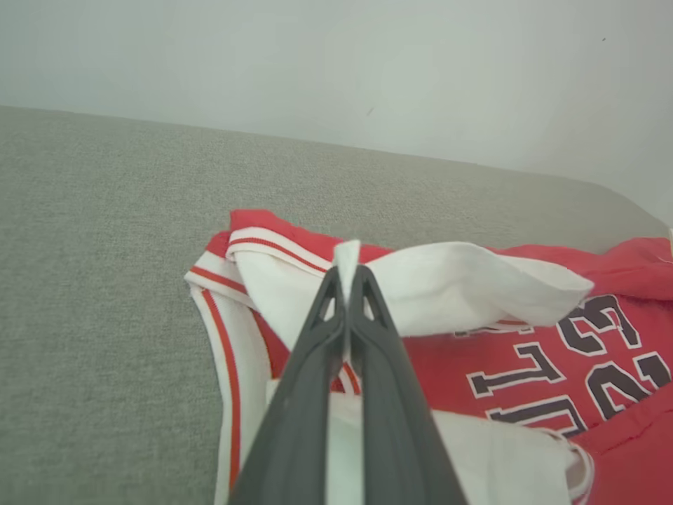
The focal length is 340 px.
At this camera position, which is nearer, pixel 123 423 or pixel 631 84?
pixel 123 423

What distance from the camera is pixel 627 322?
236mm

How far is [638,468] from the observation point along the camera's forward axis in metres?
0.157

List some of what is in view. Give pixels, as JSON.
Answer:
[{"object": "white sleeve cloth", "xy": [456, 288]}]

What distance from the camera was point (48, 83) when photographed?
417mm

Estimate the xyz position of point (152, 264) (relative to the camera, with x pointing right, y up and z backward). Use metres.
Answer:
(-0.101, -0.007, -0.185)

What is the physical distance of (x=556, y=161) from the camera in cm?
72.3

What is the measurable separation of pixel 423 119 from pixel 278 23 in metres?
0.271

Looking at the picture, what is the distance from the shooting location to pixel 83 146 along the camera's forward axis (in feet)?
0.851

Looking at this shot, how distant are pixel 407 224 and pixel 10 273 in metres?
0.251

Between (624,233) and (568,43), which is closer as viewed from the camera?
(624,233)

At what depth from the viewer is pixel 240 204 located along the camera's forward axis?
245 mm

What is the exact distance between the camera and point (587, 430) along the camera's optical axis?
0.172 meters

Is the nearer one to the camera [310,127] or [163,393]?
[163,393]

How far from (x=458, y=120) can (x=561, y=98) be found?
0.217m

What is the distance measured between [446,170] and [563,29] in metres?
0.377

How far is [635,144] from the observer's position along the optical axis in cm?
75.4

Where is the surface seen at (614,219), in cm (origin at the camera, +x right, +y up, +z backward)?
(38.4, 4.6, -45.2)
